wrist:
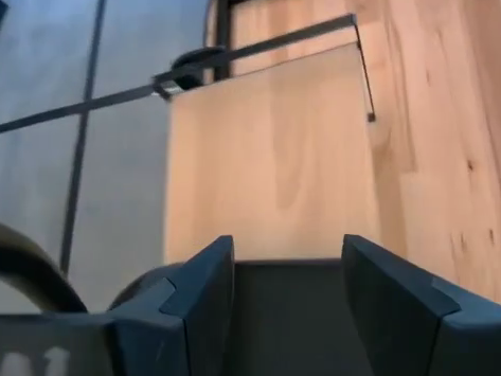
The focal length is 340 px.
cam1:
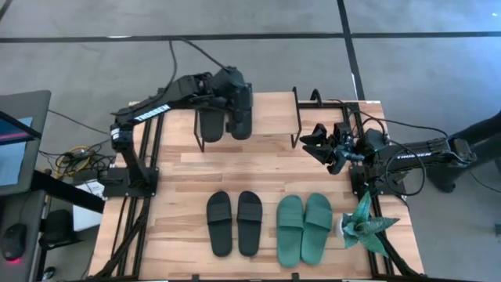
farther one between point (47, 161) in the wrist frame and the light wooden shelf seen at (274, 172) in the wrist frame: point (47, 161) in the wrist frame
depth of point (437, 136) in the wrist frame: 15.1 inches
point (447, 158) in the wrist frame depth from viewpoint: 14.7 inches
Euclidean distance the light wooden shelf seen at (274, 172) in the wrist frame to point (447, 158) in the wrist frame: 8.5 inches
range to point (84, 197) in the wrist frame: 71.8 inches
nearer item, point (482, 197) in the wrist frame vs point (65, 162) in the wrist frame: point (482, 197) in the wrist frame
